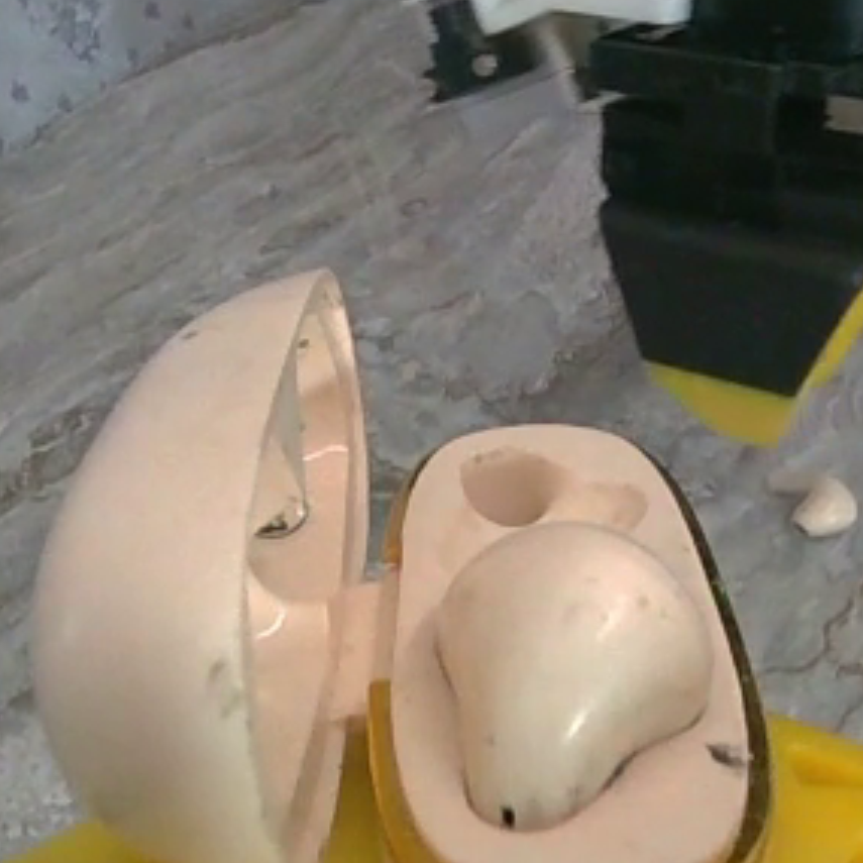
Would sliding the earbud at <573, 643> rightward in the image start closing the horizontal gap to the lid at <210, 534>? no
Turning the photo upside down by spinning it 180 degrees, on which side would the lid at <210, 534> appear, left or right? right
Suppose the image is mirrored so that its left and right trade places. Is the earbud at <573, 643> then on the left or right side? left
